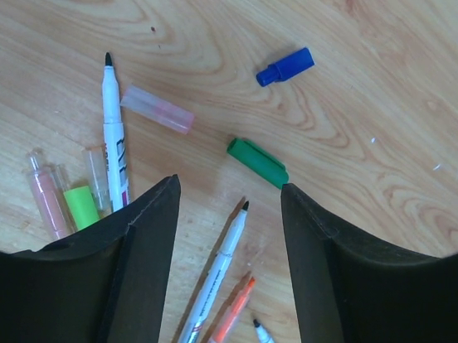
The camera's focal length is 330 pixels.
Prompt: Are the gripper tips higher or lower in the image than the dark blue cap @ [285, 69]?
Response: Lower.

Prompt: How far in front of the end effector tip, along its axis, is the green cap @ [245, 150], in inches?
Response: 1.5 in.

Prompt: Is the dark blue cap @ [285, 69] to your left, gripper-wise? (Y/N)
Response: N.

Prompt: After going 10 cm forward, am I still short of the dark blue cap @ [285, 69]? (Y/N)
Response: N.

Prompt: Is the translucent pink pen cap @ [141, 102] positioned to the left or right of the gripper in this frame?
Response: Left.

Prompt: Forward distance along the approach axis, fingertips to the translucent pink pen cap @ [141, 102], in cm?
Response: 4.3 cm.

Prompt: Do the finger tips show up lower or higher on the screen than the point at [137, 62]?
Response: Lower.

